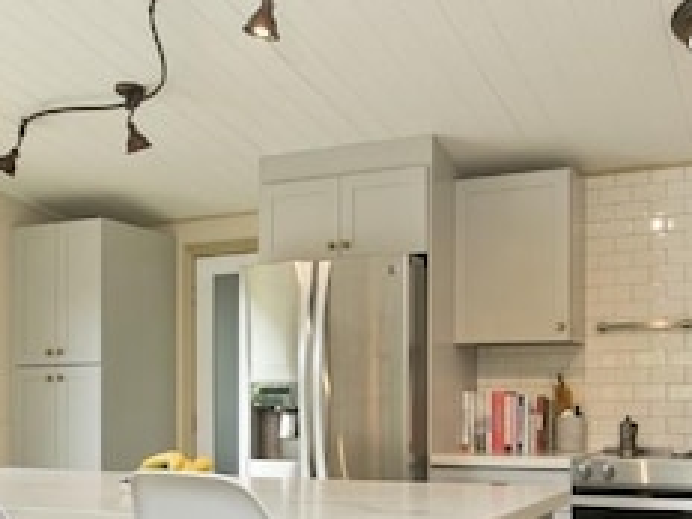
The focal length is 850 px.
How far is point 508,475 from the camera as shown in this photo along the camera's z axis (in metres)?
3.49

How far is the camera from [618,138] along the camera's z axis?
3724 mm

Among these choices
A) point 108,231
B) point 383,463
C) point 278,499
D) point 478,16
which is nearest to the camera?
point 278,499

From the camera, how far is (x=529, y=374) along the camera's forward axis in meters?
4.11

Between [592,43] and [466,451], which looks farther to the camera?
[466,451]

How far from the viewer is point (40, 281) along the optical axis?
15.8 feet

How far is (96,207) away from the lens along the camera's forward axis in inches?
201

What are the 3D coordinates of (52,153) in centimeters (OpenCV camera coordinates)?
(-144, -49, 441)

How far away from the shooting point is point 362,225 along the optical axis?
12.9 ft

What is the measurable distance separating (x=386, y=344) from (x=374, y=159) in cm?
86

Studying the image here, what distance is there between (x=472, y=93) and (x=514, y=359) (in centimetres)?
136

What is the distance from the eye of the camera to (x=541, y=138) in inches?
149

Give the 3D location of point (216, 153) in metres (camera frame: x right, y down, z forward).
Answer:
(-0.61, -0.48, 4.24)

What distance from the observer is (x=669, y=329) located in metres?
3.85

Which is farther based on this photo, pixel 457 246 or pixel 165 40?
pixel 457 246

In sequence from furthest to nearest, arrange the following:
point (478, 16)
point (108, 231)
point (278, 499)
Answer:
point (108, 231)
point (478, 16)
point (278, 499)

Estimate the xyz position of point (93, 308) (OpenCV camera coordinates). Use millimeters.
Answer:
(-1344, 290, 4654)

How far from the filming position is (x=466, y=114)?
3.64 metres

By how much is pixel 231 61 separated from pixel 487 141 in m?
1.16

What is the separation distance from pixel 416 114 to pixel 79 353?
7.45 feet

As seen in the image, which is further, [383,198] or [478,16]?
[383,198]

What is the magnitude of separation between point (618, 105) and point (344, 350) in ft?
4.92

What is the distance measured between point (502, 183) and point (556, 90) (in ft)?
2.25
